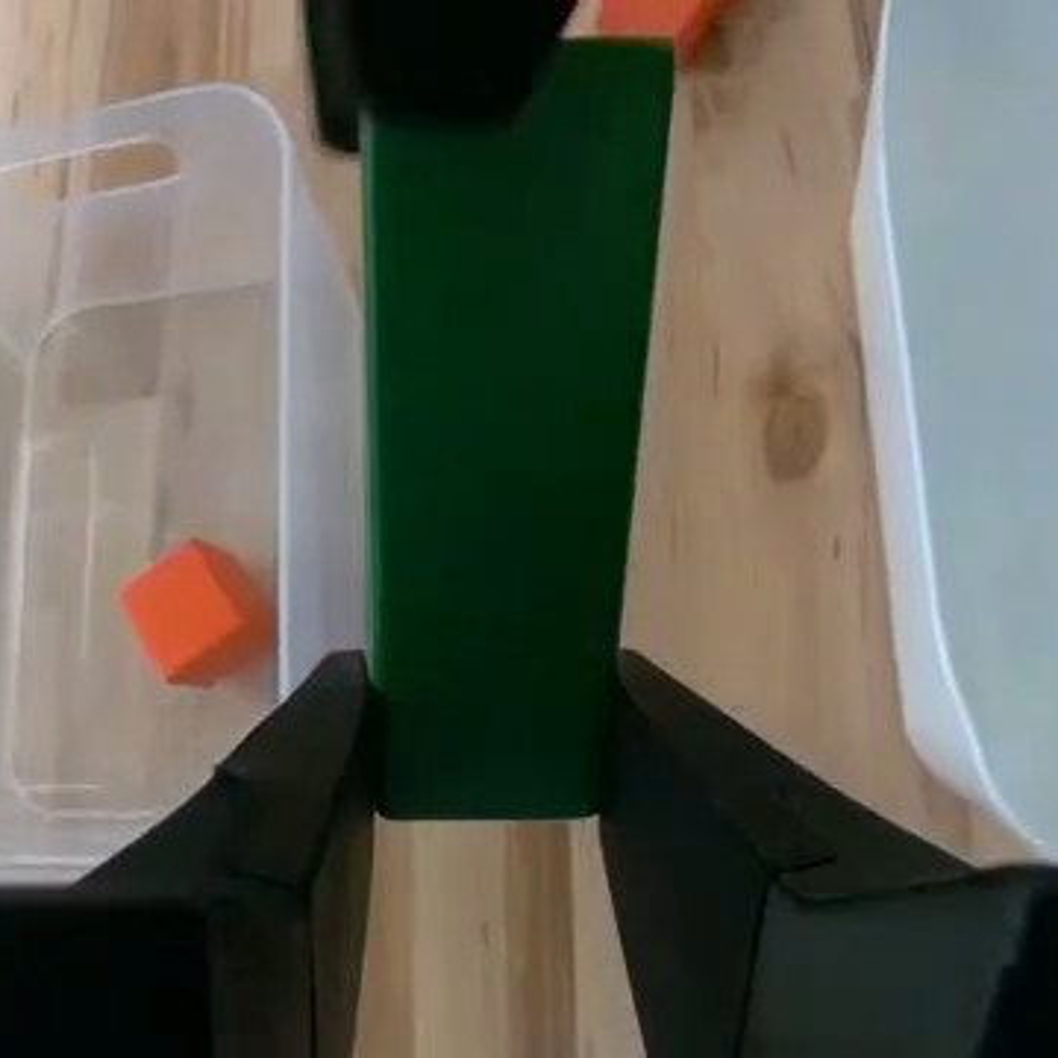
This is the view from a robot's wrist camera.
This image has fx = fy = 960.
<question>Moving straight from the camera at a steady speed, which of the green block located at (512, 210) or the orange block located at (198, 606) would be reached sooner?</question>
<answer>the green block</answer>
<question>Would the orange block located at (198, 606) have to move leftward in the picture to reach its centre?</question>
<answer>no</answer>
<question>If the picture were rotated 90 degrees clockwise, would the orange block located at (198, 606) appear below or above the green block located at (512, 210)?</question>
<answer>above</answer>
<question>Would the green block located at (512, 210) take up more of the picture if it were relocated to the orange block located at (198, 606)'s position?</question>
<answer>no</answer>
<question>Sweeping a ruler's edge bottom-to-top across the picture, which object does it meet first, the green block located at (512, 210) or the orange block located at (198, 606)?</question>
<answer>the orange block</answer>
